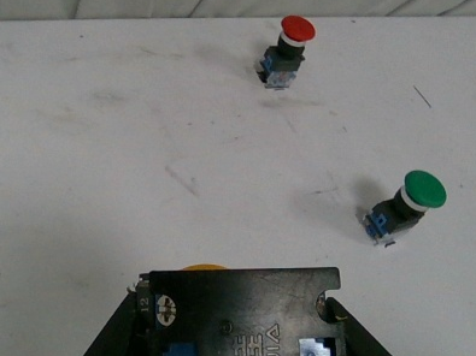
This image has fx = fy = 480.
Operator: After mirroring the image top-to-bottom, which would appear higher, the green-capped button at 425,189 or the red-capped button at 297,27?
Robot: the green-capped button
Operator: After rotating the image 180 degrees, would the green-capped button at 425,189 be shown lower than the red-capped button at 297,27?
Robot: no
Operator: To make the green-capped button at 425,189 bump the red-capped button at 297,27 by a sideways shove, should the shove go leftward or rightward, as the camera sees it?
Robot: leftward
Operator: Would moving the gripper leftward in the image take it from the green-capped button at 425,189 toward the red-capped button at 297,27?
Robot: yes
